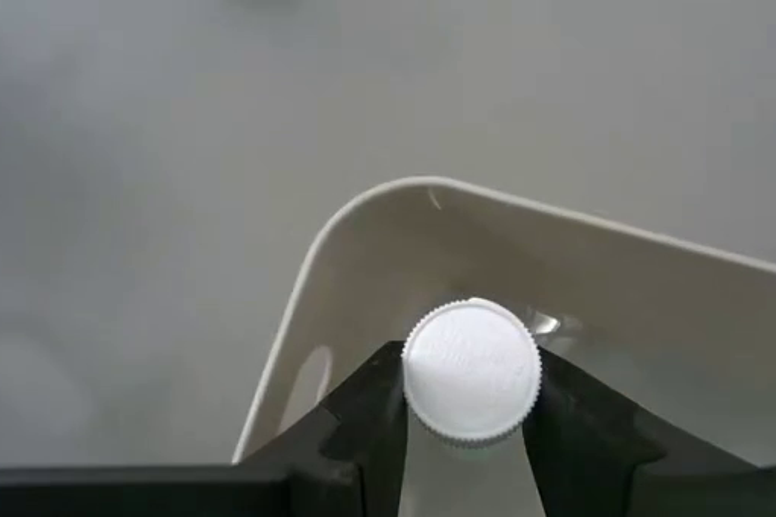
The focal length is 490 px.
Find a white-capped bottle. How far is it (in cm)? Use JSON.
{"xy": [474, 373], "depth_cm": 9.5}
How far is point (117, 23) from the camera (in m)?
0.23
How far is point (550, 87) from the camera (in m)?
0.21
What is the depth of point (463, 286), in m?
0.18
